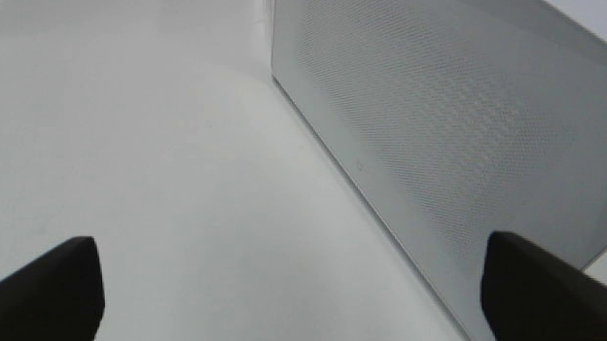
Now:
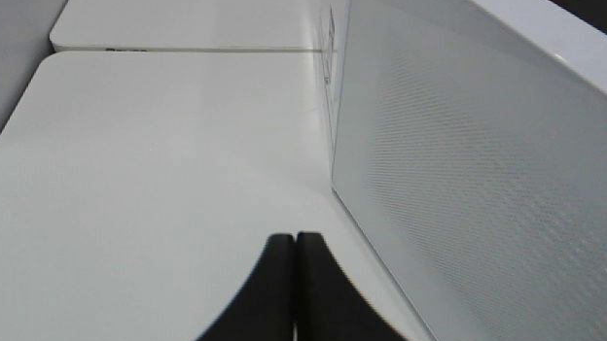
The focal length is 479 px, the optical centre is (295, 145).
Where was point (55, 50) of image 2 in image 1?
out of view
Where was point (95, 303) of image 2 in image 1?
[73, 151]
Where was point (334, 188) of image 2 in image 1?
[273, 75]
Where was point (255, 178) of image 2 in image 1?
[207, 69]
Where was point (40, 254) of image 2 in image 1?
[22, 117]
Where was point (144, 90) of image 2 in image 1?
[109, 1]
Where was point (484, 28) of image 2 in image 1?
out of view
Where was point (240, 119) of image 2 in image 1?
[195, 26]
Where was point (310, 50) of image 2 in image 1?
out of view
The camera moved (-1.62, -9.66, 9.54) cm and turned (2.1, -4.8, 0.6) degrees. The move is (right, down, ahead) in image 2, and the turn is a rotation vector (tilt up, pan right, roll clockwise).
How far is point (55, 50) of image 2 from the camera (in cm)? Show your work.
Same point in image 1: out of view, so can't triangulate
Estimated depth: about 61.4 cm
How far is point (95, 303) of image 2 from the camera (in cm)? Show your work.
Same point in image 1: (73, 151)
Lens distortion: small
With the camera's turn undone = (73, 151) rotated by (-2.1, 4.8, -0.6) degrees = (120, 170)
Shift in y = 170 - 303 = -133 px
Pixels from centre = 170 - 145 = 25 px
Depth = (focal length * move down - pixels from centre * move ahead) / shift = (479 * (-9.66) - 25 * 9.54) / (-133) = (-4627.14 - 238.5) / (-133) = -4865.64 / (-133) = 36.6 cm
